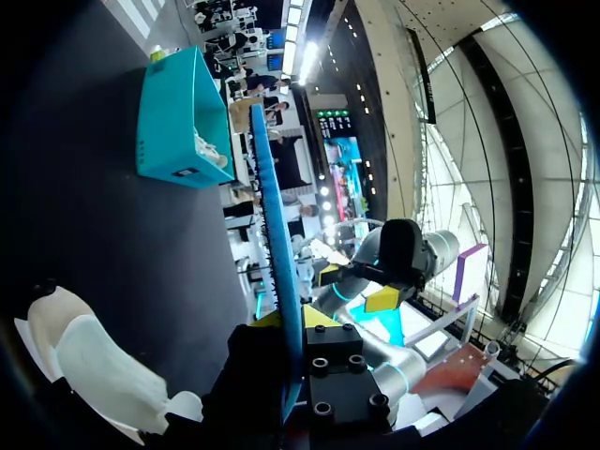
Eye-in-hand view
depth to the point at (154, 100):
26.3 centimetres.
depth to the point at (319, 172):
663.0 centimetres.
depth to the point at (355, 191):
668.6 centimetres.
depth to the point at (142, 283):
25.8 centimetres.
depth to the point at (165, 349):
25.8 centimetres.
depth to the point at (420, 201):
542.7 centimetres.
